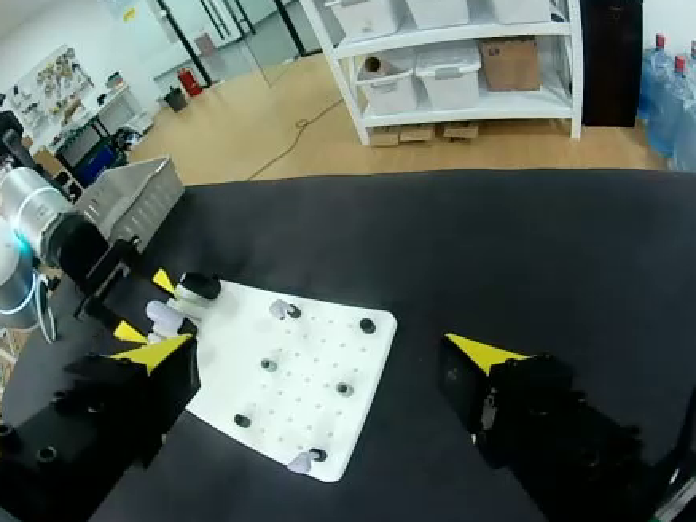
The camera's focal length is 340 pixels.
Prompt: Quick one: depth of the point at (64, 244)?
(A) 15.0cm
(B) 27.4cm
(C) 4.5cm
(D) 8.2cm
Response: B

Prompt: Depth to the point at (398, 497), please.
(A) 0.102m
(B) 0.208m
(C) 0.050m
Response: B

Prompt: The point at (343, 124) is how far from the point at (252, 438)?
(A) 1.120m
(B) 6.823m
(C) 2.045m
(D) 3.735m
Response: C

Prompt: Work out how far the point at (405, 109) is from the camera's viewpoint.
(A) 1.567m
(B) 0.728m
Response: A

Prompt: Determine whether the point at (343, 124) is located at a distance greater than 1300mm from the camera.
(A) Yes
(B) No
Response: A

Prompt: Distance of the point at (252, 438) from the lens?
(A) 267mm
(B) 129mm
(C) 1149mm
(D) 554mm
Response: A

